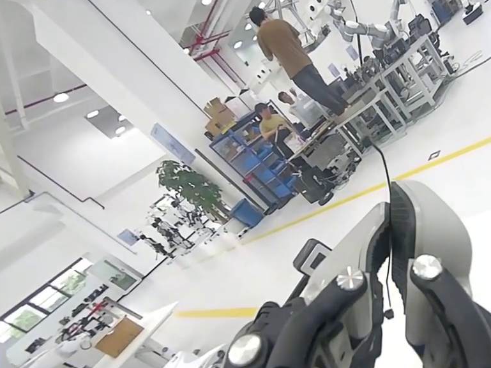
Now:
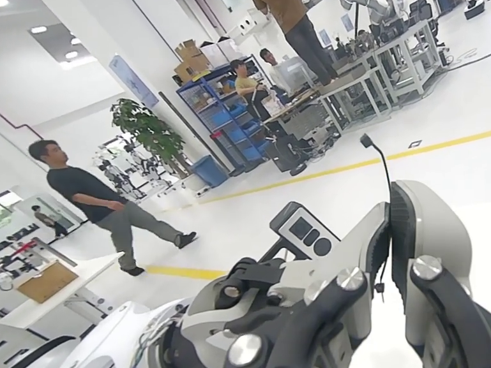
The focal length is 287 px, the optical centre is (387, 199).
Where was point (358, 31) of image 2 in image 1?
[363, 59]
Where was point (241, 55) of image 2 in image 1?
[260, 102]
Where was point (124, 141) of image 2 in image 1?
[171, 197]
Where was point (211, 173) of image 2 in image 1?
[248, 214]
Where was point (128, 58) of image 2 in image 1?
[166, 125]
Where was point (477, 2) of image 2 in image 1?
[474, 6]
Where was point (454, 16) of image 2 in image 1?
[453, 24]
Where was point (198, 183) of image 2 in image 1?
[238, 226]
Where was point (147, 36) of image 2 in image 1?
[179, 102]
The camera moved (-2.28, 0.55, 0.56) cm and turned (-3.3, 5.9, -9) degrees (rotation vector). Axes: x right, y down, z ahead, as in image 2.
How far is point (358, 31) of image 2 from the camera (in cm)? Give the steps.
Match in image 1: (363, 59)
Lens distortion: small
Without the rotation = (363, 59) rotated by (3.3, -5.9, 9) degrees = (356, 32)
Disparity in x = 356 - 358 = -2 px, too small to triangulate
Depth by eye ≈ 381.3 cm
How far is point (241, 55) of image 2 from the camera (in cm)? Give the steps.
Match in image 1: (260, 102)
Lens distortion: small
Without the rotation = (260, 102) rotated by (3.3, -5.9, 9) degrees = (239, 55)
Disparity in x = 239 - 241 = -2 px, too small to triangulate
Depth by eye ≈ 428.2 cm
